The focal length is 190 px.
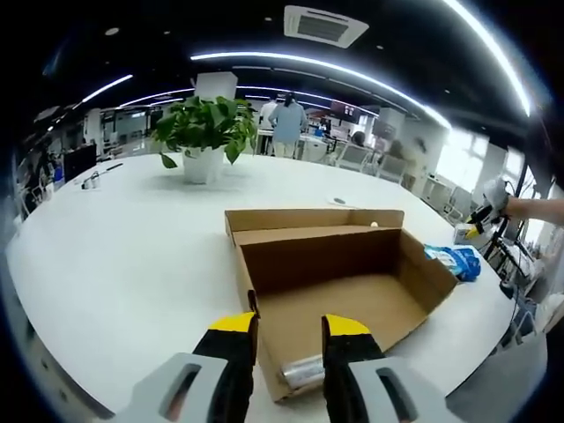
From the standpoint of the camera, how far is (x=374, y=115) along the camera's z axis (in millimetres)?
4626

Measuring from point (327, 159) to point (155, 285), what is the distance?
3.039 meters

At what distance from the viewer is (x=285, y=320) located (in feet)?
0.712

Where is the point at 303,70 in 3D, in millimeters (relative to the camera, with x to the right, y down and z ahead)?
(341, -3981, 3361)

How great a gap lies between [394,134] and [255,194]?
3.581 m

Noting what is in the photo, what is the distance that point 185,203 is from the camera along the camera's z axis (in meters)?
0.433

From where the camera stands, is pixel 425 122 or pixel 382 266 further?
pixel 425 122

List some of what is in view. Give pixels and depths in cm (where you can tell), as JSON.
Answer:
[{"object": "blue pack", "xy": [452, 260]}, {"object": "bench", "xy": [115, 247]}, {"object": "open shoe box", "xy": [330, 282], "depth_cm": 28.6}, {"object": "small shiny roll", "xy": [304, 371], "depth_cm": 14.1}, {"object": "potted plant", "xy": [204, 137], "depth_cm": 43.2}]

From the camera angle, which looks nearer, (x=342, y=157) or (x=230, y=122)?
(x=230, y=122)

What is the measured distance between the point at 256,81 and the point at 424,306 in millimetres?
6285

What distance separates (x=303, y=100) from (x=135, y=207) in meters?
6.057

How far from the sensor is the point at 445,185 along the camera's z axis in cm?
294.5

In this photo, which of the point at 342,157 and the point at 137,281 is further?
the point at 342,157

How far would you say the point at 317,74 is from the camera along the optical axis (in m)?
3.459

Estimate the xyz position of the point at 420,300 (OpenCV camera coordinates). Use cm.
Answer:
(23.6, 12.8, 25.7)

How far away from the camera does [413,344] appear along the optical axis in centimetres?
19.3

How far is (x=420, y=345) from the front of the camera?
0.188 meters

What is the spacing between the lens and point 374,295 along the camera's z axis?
0.273m
